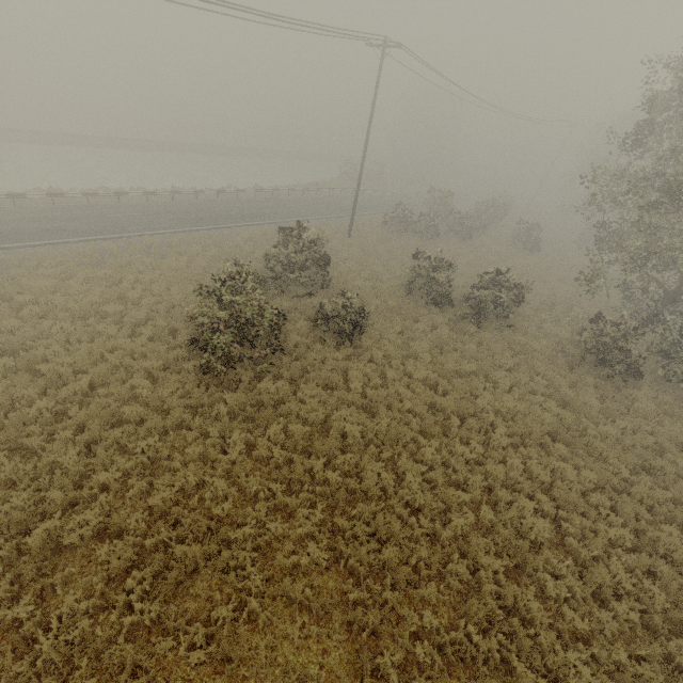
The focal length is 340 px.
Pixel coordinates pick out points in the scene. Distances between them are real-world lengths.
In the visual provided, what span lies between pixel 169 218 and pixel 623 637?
28774mm

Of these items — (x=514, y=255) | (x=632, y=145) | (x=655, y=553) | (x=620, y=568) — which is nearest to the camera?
(x=620, y=568)

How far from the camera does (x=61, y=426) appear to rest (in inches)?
360

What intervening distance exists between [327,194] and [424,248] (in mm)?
18893

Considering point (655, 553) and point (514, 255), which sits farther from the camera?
point (514, 255)

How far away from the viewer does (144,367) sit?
37.6ft

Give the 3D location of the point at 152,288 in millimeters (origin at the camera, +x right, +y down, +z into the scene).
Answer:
(-8563, -2388, 15438)

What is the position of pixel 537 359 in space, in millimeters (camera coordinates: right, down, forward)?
(9067, 815, 15812)

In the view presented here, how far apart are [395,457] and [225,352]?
6.22m

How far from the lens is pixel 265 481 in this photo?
859 centimetres

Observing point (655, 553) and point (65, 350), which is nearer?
point (655, 553)

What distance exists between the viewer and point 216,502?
8055mm

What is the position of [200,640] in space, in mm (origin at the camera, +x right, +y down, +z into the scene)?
(-2413, 5109, 5828)

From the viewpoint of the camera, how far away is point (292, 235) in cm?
1636

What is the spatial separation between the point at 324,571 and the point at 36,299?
50.1 ft

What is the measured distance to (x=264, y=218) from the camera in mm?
27750

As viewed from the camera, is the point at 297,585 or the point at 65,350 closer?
the point at 297,585

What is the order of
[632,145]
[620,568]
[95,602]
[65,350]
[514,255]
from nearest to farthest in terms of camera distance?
[95,602] → [620,568] → [65,350] → [632,145] → [514,255]

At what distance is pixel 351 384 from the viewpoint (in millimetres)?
11797

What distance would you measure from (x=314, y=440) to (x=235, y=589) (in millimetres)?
3676

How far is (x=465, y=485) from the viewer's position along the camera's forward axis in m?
9.23
